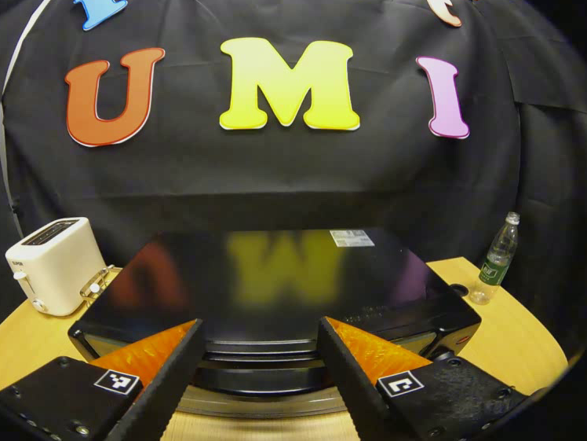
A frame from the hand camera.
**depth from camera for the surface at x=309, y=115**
approx. 0.541 m

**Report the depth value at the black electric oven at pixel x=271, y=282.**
approx. 0.198 m

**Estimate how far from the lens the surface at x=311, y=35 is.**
approx. 0.477 m

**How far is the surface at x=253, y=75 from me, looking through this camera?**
approx. 0.488 m

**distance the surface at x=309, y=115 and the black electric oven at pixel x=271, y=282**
approx. 0.485 m

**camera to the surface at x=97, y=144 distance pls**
approx. 0.446 m

